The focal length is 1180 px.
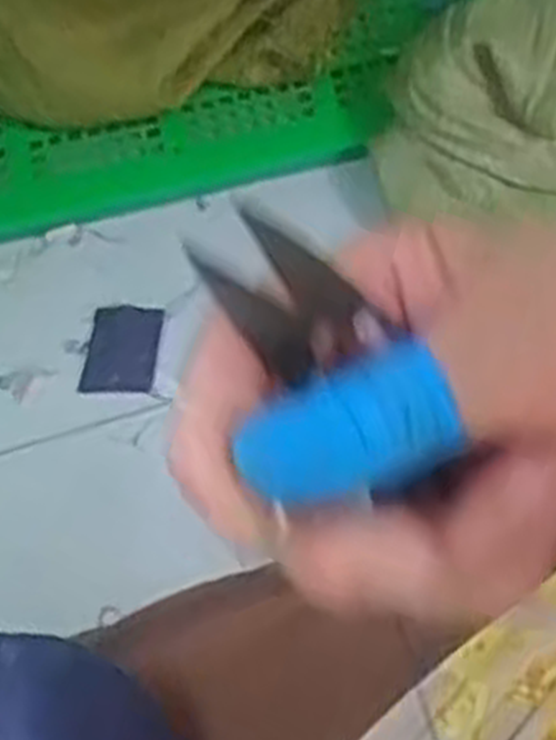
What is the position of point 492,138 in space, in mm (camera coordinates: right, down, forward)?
(182, -196, 980)

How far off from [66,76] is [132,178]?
11.1cm

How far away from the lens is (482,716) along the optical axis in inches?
13.89

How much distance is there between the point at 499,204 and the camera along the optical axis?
993mm

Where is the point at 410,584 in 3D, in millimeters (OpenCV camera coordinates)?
(24, 38, 210)

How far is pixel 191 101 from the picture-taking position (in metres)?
1.076

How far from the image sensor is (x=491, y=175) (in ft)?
3.234

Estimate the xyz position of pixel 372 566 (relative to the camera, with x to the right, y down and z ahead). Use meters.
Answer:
(0.017, 0.035, 0.210)

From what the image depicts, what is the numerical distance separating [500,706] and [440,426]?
0.165 m

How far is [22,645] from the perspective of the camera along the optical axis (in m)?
0.377

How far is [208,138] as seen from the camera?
1.093 m

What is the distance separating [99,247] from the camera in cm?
105.1

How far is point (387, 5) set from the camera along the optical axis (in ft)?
3.592

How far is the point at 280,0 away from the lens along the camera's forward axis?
103.3 cm

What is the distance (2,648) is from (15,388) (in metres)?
0.645
